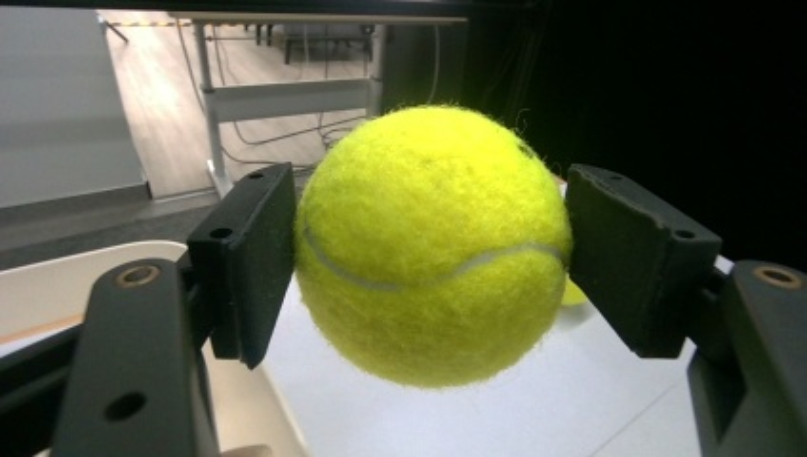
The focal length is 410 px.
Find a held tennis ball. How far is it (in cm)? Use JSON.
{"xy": [433, 240], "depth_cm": 8.5}
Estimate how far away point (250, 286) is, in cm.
8.1
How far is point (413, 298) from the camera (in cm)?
8.8
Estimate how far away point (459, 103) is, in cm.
186.3
